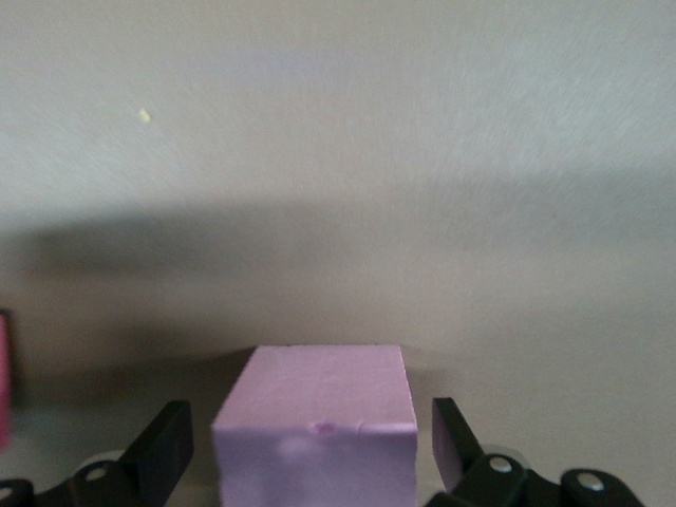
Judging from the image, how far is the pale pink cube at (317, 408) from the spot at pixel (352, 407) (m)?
roughly 0.011 m
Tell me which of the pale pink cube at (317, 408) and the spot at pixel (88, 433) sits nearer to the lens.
the pale pink cube at (317, 408)
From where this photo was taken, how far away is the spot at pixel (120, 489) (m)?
roughly 0.091 m
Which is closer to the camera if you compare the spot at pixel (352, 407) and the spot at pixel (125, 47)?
the spot at pixel (352, 407)
